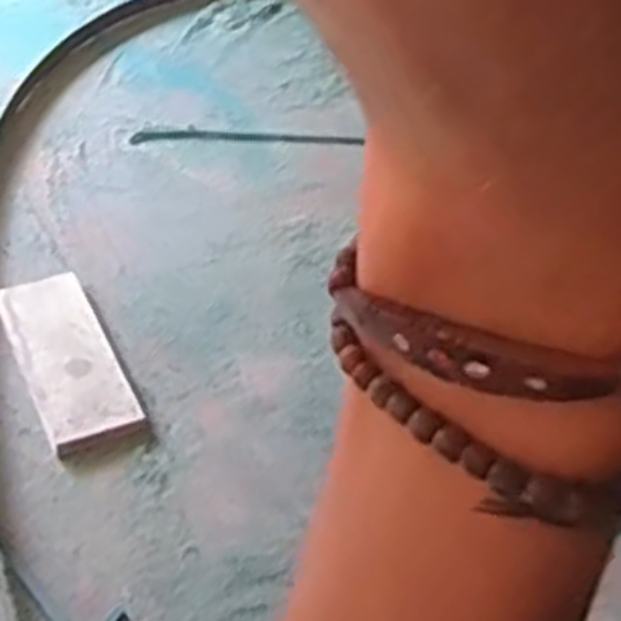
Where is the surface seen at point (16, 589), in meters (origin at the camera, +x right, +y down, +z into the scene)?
(-0.225, 0.211, 0.840)

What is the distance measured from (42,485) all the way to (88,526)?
5.7 cm

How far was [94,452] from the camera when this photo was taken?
3.103 ft

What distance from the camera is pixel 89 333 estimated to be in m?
1.035

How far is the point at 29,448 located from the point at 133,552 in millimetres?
139

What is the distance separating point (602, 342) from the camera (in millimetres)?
141

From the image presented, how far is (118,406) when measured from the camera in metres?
0.966

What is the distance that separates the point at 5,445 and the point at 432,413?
2.749 ft

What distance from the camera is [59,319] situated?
1.045 metres

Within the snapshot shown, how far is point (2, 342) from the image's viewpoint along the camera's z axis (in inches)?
40.40

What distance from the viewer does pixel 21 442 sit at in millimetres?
947

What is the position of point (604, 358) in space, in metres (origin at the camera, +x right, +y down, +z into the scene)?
(0.038, 0.006, 0.142)

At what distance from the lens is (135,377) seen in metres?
1.010

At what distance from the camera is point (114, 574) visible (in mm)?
866

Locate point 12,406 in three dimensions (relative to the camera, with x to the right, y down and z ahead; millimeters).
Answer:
(-271, 86, 975)
